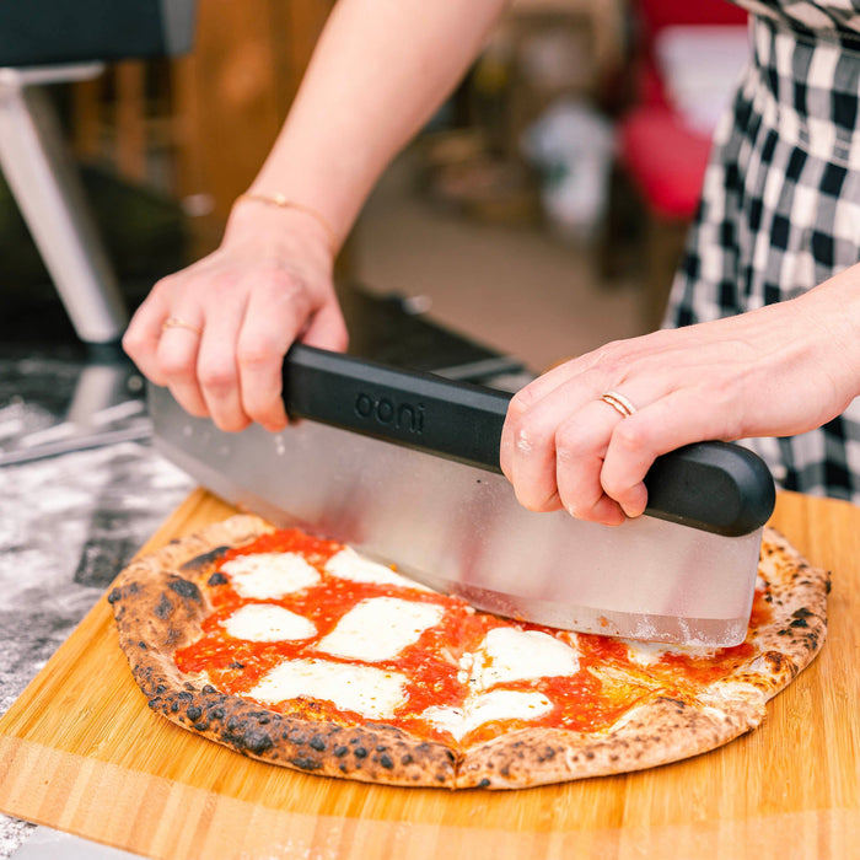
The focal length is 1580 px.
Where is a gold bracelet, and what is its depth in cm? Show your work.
Pixel: (291, 205)
Opposite edges: (245, 192), (337, 235)
Size in the image = sqrt((337 - 245)**2 + (235 - 192)**2) = 102 px
Physical size ~ 5.4 cm
Depth = focal length * physical size / size in the image = 1580 * 5.4 / 102 = 83.6 cm
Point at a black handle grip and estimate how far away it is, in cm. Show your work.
Pixel: (479, 422)
Opposite edges: (284, 374), (770, 503)
Size in the image = sqrt((770 - 284)**2 + (503 - 374)**2) = 503 px
Physical size ~ 22.4 cm
Depth = focal length * physical size / size in the image = 1580 * 22.4 / 503 = 70.4 cm
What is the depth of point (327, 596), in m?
0.766
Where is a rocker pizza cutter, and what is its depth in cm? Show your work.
Pixel: (474, 516)
Opposite edges: (150, 403), (754, 580)
Size in the image = sqrt((754 - 150)**2 + (580 - 403)**2) = 629 px
Physical size ~ 29.3 cm
Depth = focal length * physical size / size in the image = 1580 * 29.3 / 629 = 73.6 cm
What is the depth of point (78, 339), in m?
1.068
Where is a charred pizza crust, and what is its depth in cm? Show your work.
Pixel: (408, 757)
Opposite edges: (133, 668), (781, 688)
Size in the image = sqrt((781 - 133)**2 + (688 - 668)**2) = 648 px
Physical size ~ 27.7 cm
Depth = focal length * physical size / size in the image = 1580 * 27.7 / 648 = 67.5 cm
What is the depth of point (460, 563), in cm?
75.5
